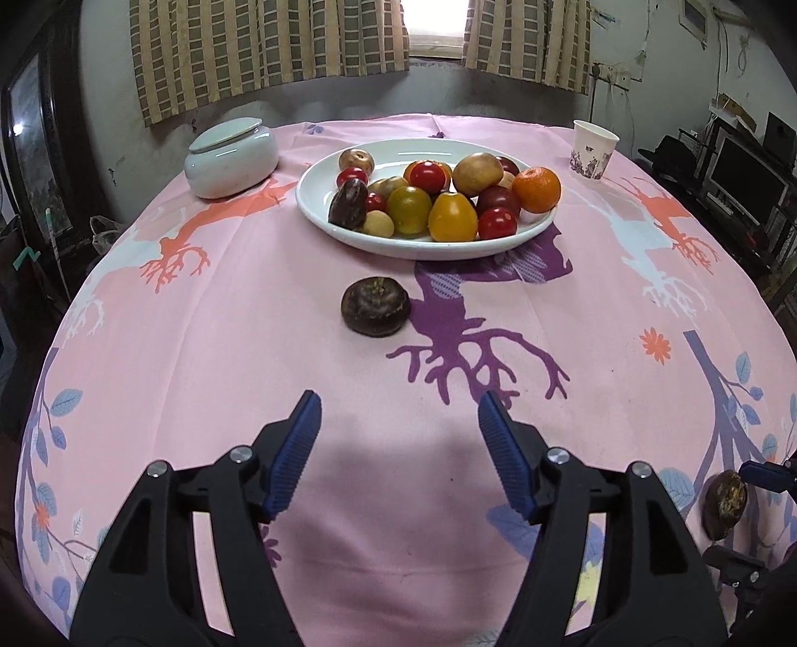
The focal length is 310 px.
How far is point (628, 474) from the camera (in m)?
0.060
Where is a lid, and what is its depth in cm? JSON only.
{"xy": [230, 129], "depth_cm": 29.7}
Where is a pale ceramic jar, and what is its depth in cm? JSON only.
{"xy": [236, 154], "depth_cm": 30.1}
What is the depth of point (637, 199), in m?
0.324
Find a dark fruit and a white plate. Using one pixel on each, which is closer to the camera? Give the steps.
Dark fruit: pixel (374, 306), depth ≈ 18.3 cm
White plate: pixel (317, 189), depth ≈ 28.6 cm
Depths: 18.3 < 28.6
Closer: dark fruit
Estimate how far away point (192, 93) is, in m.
0.590
